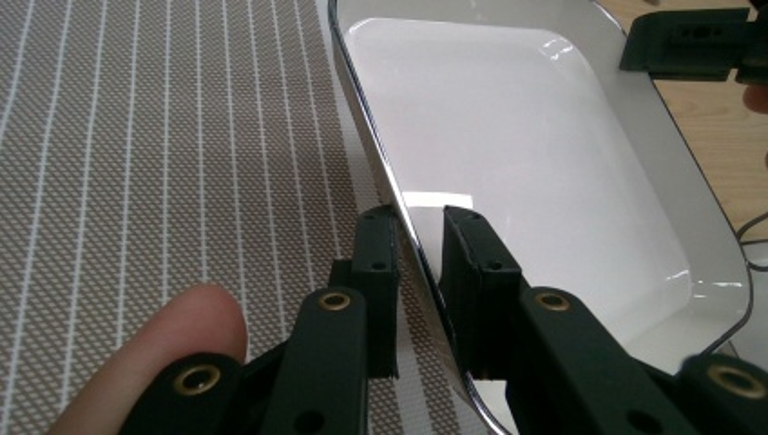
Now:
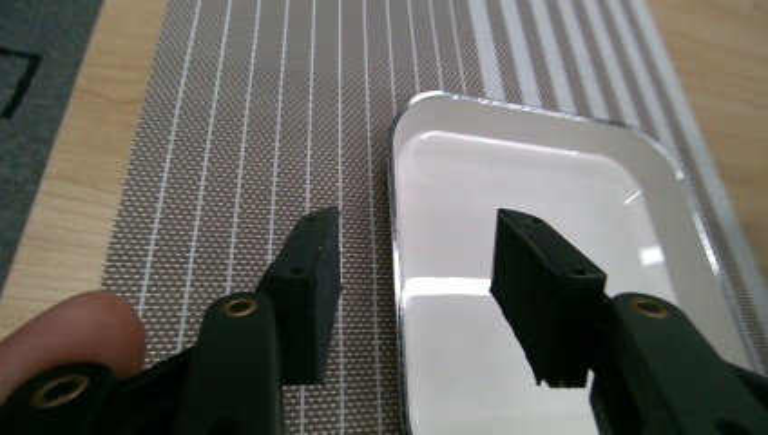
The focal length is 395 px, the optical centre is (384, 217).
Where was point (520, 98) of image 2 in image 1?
out of view
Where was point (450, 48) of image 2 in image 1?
out of view
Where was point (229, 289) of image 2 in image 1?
[60, 65]
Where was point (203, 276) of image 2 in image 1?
[34, 54]
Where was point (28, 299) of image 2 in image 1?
out of view
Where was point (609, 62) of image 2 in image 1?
out of view
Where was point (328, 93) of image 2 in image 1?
out of view
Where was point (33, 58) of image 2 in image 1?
out of view
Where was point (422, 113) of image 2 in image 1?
out of view
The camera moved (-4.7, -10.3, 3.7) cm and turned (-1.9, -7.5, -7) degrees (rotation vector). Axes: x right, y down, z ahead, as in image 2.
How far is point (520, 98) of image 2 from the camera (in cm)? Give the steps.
In image 1: out of view, so can't triangulate
Depth by eye ≈ 20.5 cm
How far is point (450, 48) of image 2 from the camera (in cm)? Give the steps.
In image 1: out of view, so can't triangulate
Depth by eye ≈ 20.4 cm
